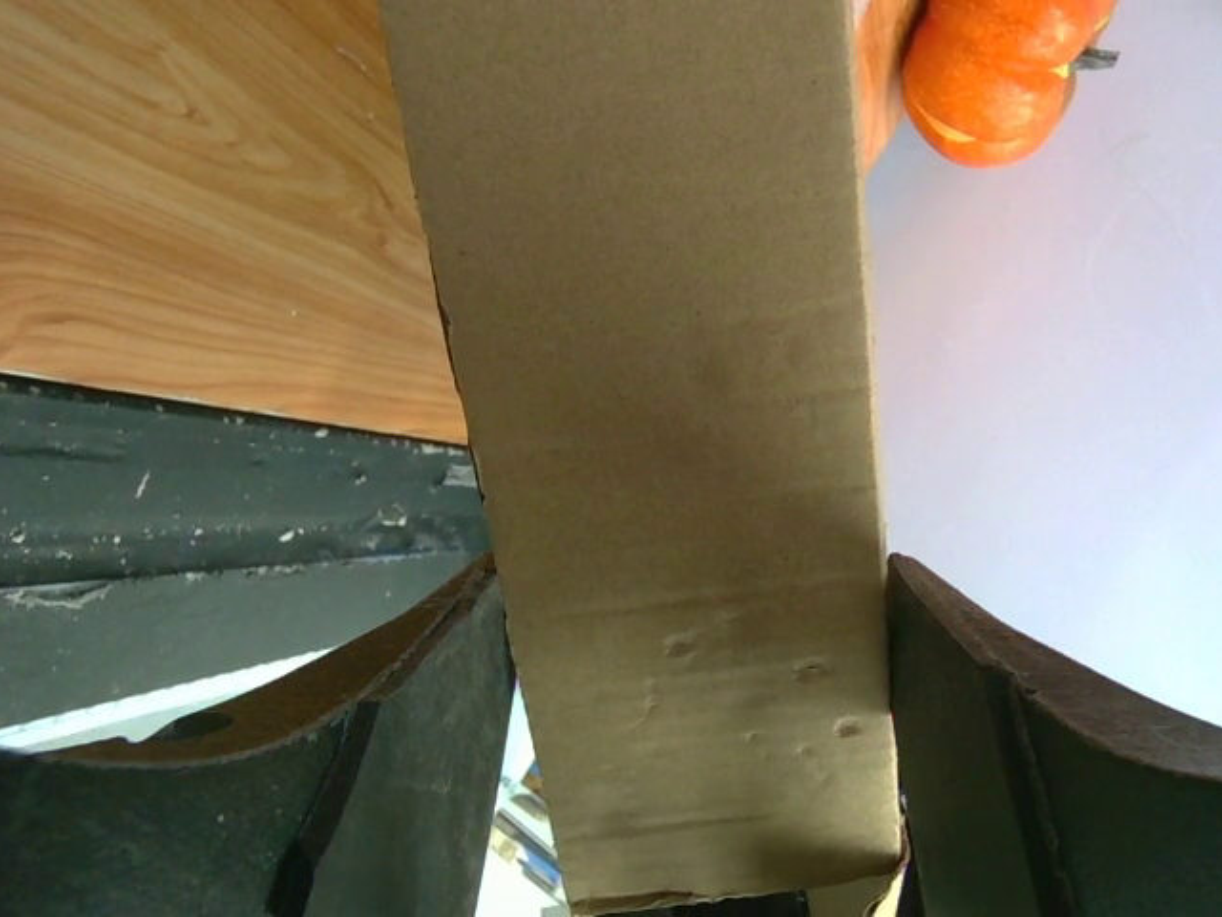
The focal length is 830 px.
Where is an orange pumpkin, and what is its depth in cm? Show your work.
Pixel: (997, 52)
Opposite edges: (902, 83), (1074, 83)
Apparent size = 1074 − 902 = 172 px
Physical size ≈ 13.6 cm
Depth = focal length × physical size ÷ apparent size = 830 × 13.6 ÷ 172 = 65.6 cm
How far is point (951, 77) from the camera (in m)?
0.65
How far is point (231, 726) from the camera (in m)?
0.07
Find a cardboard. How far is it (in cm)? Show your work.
Pixel: (632, 128)
Opposite edges: (476, 457), (872, 431)
Apparent size = √((872 − 476)² + (457 − 431)²) = 397 px
Physical size ≈ 5.8 cm
Depth = focal length × physical size ÷ apparent size = 830 × 5.8 ÷ 397 = 12.1 cm
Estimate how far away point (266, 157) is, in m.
0.24
